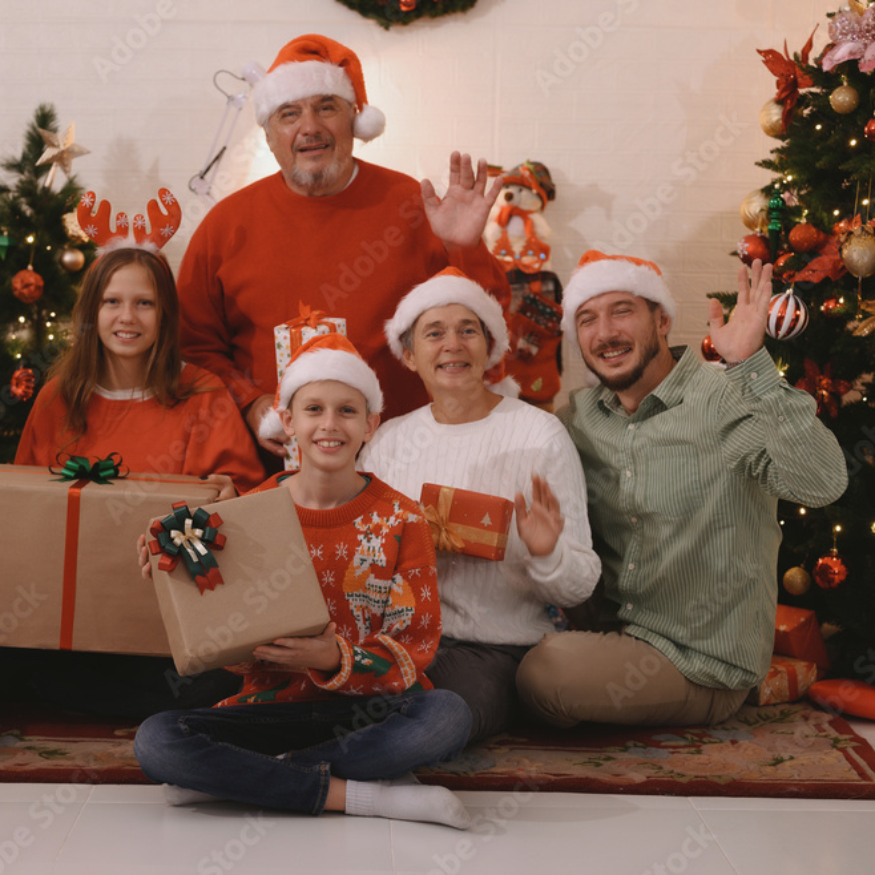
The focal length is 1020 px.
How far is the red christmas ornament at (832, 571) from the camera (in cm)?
290.6
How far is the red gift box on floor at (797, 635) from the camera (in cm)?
303.7
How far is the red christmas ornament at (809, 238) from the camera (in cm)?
298.4
